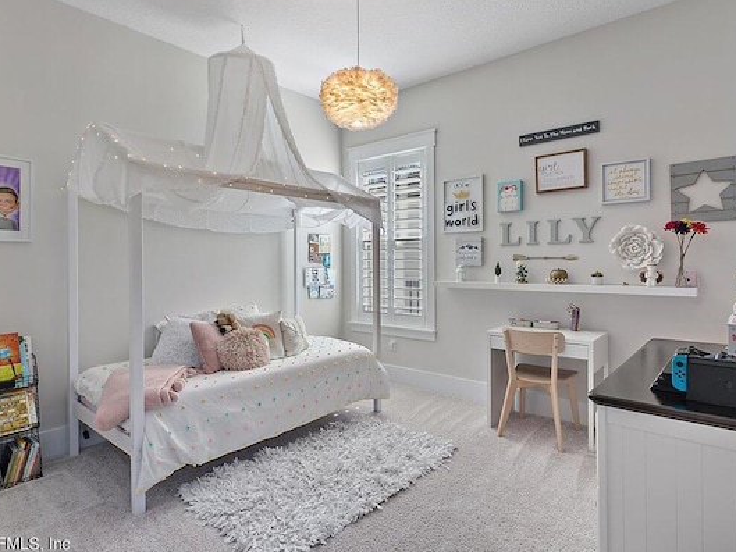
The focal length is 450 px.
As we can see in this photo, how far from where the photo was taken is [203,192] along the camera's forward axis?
8.45 ft

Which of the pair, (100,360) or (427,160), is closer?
(100,360)

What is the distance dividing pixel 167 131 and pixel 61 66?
0.79 meters

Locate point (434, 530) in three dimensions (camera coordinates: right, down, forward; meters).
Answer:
(0.32, 1.23, 2.16)

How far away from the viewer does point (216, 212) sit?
371 centimetres

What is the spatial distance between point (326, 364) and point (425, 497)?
3.92 ft

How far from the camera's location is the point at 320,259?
4775 mm

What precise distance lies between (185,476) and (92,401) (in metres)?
0.76

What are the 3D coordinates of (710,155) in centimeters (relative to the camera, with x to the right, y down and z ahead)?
(224, -80, 294)

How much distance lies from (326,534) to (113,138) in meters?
2.33

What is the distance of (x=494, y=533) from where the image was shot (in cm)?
214

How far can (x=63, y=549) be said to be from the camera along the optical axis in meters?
2.00

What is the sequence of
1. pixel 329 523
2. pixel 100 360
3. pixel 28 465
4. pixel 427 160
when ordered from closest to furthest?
1. pixel 329 523
2. pixel 28 465
3. pixel 100 360
4. pixel 427 160

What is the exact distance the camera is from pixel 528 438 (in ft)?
10.6

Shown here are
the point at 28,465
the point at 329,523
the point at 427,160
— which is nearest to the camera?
the point at 329,523

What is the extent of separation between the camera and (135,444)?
2303mm

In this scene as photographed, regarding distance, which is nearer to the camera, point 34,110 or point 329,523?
point 329,523

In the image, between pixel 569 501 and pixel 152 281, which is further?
pixel 152 281

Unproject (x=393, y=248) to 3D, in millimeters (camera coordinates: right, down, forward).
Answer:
(257, -290, 4611)

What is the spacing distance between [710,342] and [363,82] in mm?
2791

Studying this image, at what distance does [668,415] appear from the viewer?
143 cm

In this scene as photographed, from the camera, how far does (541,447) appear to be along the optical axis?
3.08 m

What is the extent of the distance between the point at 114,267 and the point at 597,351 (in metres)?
3.51
